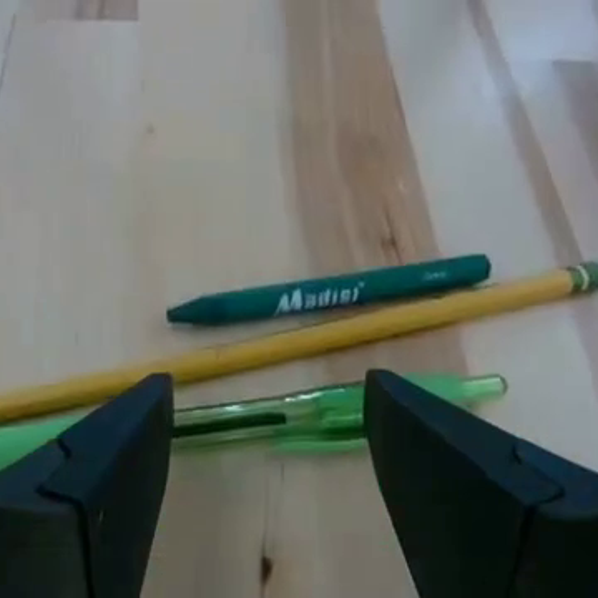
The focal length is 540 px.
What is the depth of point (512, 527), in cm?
6.1
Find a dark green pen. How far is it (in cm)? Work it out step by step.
Pixel: (409, 281)
Edges: (166, 315), (489, 269)
Apparent span = sqrt((489 - 166)^2 + (315 - 269)^2) = 326 px
Real span: about 9.0 cm
Depth = focal length * real span / apparent span = 540 * 9.0 / 326 = 14.9 cm
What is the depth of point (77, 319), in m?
0.141
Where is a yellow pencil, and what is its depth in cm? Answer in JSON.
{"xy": [213, 362], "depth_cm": 13.5}
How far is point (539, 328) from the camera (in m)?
0.147
